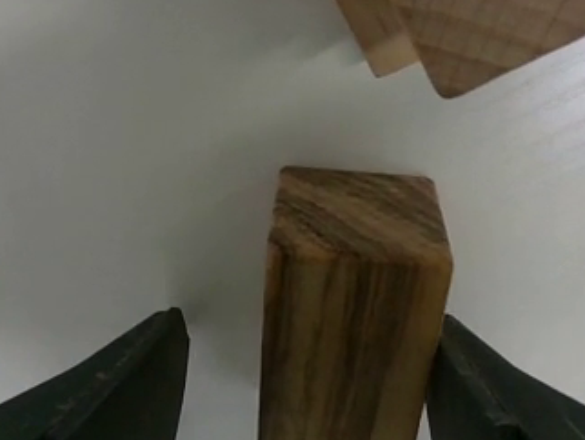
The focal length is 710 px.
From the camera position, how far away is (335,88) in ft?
0.41

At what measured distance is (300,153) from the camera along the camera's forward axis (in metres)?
0.13

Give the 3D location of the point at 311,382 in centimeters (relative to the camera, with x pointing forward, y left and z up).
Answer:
(12.3, -0.3, -2.8)

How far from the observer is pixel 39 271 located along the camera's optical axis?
0.15 m

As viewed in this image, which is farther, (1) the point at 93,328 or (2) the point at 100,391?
(1) the point at 93,328

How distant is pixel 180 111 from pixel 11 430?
6.4 centimetres

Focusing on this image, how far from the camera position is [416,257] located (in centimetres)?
11.0

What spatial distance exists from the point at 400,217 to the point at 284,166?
0.03 metres

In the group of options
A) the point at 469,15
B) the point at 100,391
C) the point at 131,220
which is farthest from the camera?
the point at 131,220

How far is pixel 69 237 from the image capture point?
0.479 ft

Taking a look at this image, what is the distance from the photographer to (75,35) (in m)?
0.12

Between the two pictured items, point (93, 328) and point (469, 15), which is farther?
point (93, 328)

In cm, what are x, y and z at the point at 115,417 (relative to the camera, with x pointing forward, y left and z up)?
(10.4, 2.6, -2.9)

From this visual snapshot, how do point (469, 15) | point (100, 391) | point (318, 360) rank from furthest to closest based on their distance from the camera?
point (318, 360)
point (100, 391)
point (469, 15)

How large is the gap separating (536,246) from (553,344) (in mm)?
27

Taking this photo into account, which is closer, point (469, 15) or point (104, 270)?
point (469, 15)

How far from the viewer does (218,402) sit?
0.17 m

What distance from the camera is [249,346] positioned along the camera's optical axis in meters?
0.16

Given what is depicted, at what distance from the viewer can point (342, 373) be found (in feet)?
0.40

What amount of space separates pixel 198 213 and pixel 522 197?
6.3 cm

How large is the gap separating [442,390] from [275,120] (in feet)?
0.18

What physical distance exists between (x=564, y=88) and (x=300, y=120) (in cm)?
4.7

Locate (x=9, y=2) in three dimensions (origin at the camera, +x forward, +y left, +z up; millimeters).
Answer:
(122, 47, 36)
